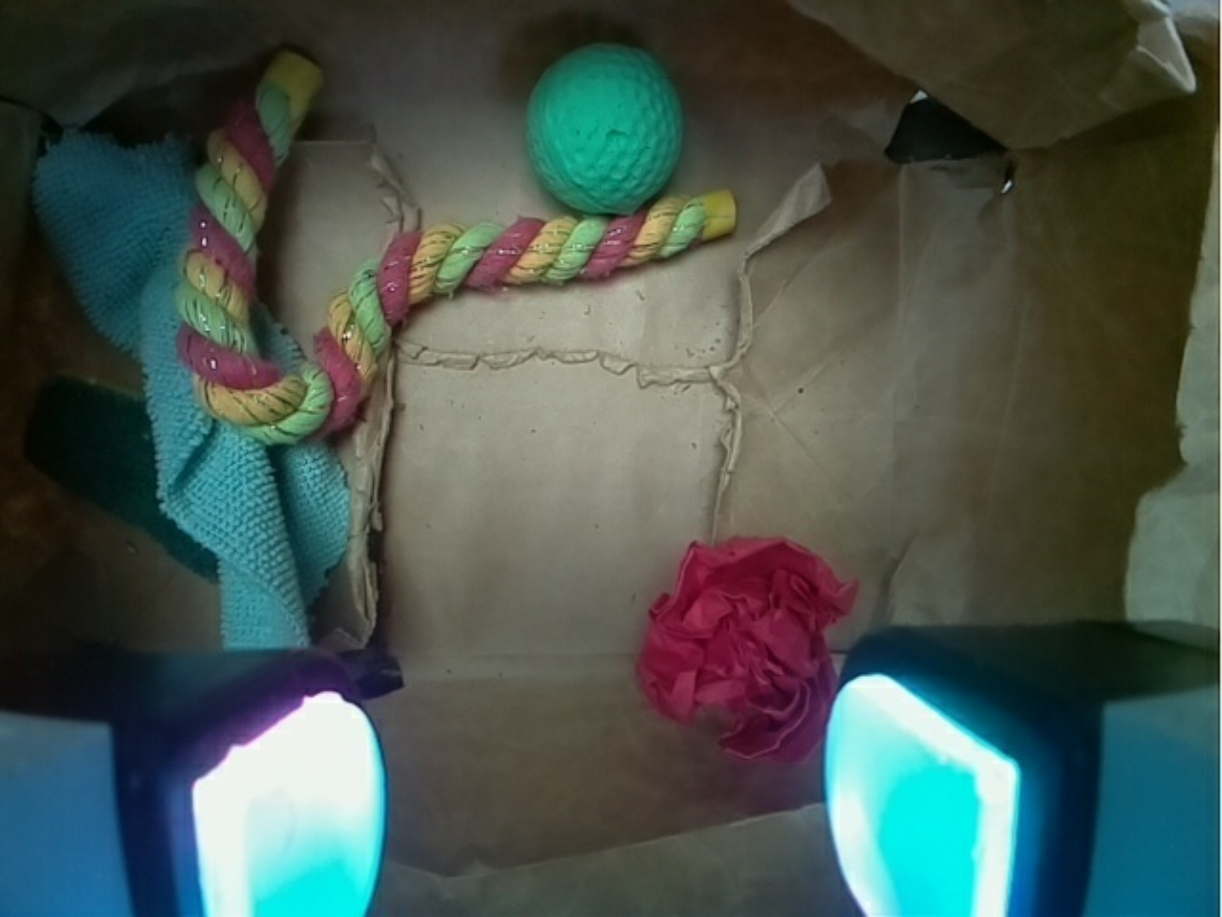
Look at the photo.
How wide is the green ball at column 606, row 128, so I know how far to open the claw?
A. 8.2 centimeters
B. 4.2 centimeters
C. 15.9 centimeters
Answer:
B. 4.2 centimeters
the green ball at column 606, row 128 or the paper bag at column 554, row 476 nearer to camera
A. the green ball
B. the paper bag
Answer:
A. the green ball
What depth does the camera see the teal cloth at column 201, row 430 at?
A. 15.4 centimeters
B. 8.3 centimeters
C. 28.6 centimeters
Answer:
A. 15.4 centimeters
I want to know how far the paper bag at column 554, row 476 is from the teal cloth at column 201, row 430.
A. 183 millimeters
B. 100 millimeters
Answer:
B. 100 millimeters
